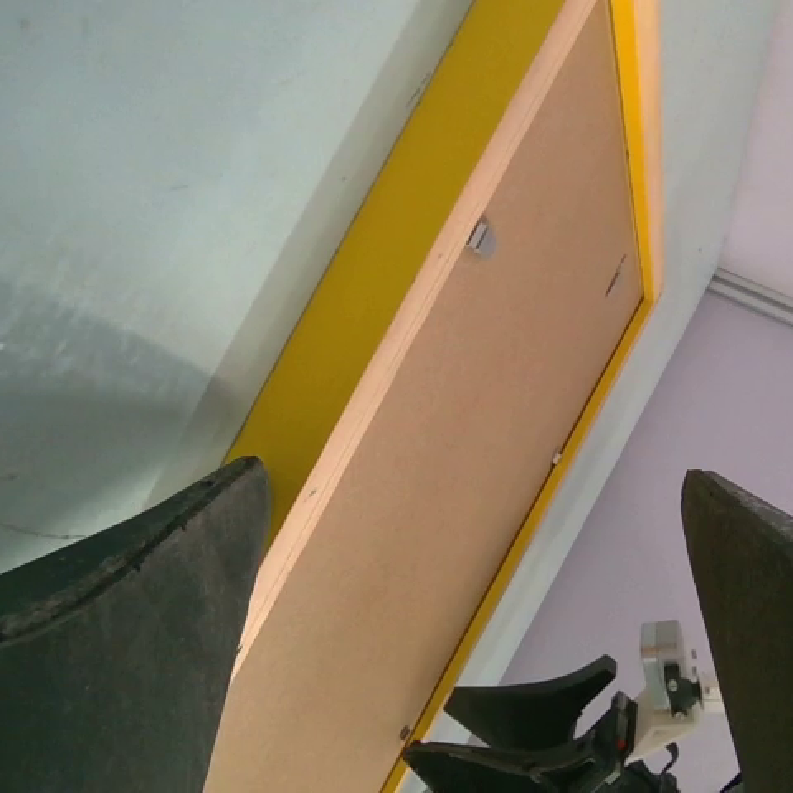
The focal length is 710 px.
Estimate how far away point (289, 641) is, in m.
0.205
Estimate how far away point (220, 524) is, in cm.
11.9
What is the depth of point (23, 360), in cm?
10.0
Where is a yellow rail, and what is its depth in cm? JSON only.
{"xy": [394, 248], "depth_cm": 15.5}
